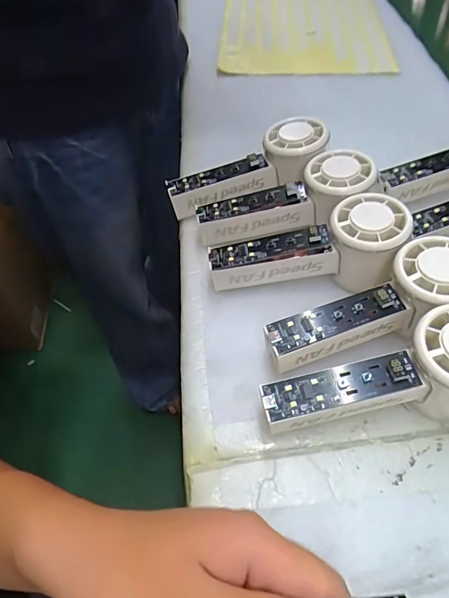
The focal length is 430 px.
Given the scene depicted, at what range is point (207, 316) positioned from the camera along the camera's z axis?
1.103 feet

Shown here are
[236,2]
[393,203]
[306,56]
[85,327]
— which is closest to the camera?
[393,203]

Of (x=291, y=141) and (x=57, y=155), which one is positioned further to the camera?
(x=57, y=155)

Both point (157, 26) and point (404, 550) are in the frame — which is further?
point (157, 26)

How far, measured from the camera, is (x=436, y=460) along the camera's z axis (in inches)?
10.41

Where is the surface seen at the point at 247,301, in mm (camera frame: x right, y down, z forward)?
(19, 2, 343)

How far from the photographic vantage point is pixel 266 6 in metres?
0.758

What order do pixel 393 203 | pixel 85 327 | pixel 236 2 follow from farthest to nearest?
pixel 85 327 → pixel 236 2 → pixel 393 203

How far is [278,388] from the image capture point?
0.862ft

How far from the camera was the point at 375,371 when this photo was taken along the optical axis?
26.0 centimetres

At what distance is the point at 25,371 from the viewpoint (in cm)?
115.6

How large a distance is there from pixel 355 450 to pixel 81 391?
938 mm

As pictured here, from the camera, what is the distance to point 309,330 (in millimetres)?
285

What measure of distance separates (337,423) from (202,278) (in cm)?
15.6

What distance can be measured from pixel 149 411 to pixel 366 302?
0.834m

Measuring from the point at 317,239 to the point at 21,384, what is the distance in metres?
1.073

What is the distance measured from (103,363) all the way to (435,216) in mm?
859

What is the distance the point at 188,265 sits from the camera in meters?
0.373

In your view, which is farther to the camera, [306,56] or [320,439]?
[306,56]

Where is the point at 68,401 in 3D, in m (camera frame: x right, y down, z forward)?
(-0.402, 0.264, 1.098)

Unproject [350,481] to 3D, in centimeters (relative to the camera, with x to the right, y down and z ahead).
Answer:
(7.6, 11.1, 25.9)

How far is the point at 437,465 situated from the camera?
263 mm

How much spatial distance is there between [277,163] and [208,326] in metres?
0.165
